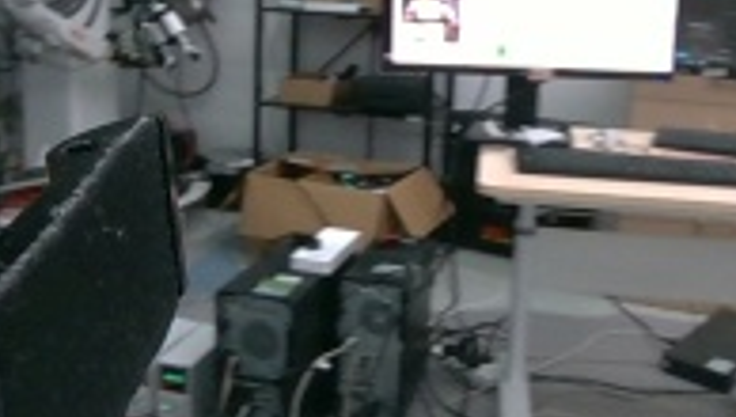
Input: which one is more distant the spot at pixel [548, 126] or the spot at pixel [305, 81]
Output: the spot at pixel [305, 81]
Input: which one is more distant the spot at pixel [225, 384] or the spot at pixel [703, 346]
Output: the spot at pixel [703, 346]
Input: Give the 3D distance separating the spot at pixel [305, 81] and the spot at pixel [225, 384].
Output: 1.65 metres
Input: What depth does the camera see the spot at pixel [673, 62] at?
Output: 1.64 metres
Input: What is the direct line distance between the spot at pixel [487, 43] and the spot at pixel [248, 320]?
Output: 0.74 metres
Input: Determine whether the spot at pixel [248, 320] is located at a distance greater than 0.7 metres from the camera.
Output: yep
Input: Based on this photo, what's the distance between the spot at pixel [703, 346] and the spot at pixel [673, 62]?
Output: 0.89 metres
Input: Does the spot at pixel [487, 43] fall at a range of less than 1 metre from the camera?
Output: nope
